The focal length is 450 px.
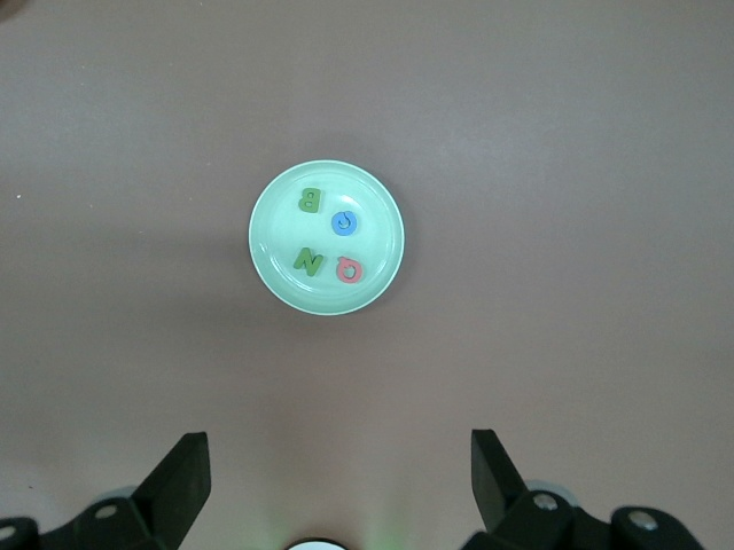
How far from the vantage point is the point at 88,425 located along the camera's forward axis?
2.148ft

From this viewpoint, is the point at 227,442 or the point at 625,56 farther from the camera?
the point at 227,442

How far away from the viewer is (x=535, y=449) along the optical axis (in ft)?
2.089

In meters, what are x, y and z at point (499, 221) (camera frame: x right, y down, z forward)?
(0.169, -0.072, 0.577)

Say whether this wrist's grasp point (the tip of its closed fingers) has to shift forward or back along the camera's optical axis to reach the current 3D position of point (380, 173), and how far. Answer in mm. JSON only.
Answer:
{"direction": "forward", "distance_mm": 408}

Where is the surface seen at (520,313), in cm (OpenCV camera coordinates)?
(20.4, 5.0, 59.9)

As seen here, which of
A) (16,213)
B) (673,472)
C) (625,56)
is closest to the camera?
(625,56)

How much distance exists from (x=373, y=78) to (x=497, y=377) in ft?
1.411

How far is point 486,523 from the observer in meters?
0.127

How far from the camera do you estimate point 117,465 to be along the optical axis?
666 millimetres

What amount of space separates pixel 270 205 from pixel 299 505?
0.451m

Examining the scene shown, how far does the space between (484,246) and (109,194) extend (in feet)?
1.653

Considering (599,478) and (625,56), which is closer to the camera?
(625,56)

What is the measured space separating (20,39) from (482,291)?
2.205ft

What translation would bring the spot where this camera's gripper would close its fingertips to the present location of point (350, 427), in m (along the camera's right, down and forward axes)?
(-0.017, 0.159, 0.477)

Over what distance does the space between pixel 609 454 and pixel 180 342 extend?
63.5cm

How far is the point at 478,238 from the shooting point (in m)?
0.583

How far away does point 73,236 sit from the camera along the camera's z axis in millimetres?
601

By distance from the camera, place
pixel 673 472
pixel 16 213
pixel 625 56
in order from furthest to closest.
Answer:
pixel 673 472
pixel 16 213
pixel 625 56

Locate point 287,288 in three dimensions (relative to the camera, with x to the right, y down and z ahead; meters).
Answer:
(-0.109, 0.015, 0.590)

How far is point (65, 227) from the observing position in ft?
1.966

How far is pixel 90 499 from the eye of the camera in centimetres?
67.8

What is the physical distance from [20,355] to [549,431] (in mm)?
772

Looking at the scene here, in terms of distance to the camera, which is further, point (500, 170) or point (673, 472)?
point (673, 472)

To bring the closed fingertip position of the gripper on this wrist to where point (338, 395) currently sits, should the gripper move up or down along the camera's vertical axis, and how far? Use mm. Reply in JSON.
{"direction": "down", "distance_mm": 110}

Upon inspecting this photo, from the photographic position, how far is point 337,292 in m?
0.595

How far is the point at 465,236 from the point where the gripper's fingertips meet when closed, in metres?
0.455
